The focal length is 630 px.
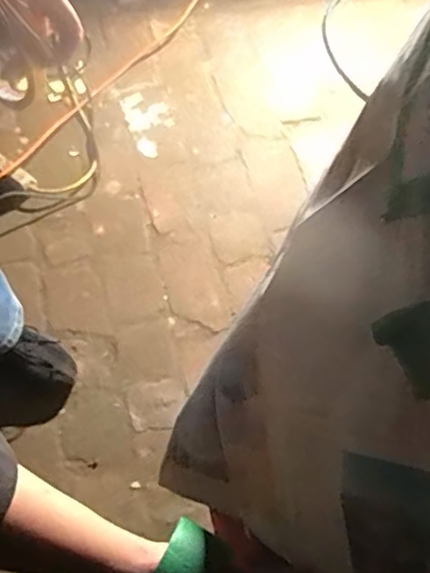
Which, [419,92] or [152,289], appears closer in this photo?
[419,92]

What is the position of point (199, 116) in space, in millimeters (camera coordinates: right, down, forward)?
(-37, -389, 1445)

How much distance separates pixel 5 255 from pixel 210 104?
1.924 ft

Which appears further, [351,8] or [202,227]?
[351,8]

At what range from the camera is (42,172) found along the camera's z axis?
52.43 inches

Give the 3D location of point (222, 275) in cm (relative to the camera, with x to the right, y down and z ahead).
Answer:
(1.5, -2.2, 124.5)

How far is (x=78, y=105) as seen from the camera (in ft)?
4.61

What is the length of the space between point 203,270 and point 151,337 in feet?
0.58

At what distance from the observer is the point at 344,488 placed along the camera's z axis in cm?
37.1

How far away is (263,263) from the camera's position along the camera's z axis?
125.5 cm

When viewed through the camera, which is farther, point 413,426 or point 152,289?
point 152,289

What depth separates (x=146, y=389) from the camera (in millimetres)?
1113

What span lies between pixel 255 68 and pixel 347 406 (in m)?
1.27

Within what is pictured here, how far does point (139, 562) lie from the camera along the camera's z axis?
0.42 meters

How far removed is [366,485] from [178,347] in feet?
2.67

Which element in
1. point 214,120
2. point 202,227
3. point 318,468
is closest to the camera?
point 318,468

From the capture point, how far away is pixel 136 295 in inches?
47.58

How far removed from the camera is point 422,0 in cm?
167.1

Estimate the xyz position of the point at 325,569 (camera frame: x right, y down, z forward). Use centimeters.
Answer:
(7.4, 19.0, 42.2)

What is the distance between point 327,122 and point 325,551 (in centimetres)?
116.4

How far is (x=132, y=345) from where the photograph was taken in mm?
1153

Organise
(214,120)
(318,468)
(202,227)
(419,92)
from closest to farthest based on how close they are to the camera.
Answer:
(419,92) < (318,468) < (202,227) < (214,120)

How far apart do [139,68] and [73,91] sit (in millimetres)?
184
